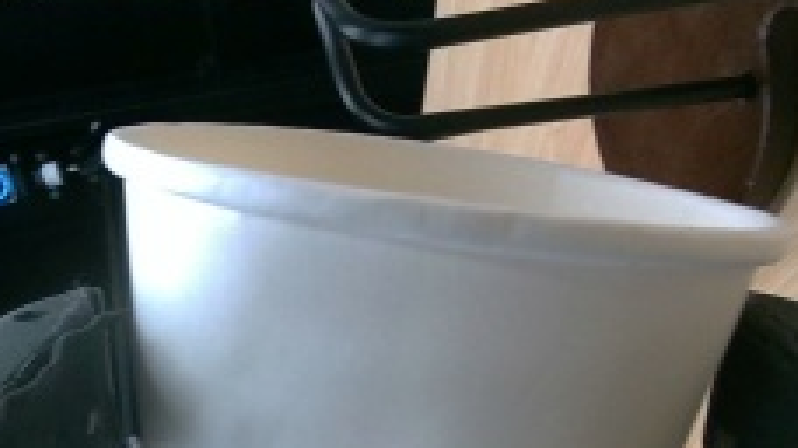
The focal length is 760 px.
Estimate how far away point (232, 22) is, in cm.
135.0
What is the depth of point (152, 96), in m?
1.325
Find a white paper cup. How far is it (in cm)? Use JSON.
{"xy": [435, 316], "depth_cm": 5.6}
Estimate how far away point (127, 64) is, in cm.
131.3
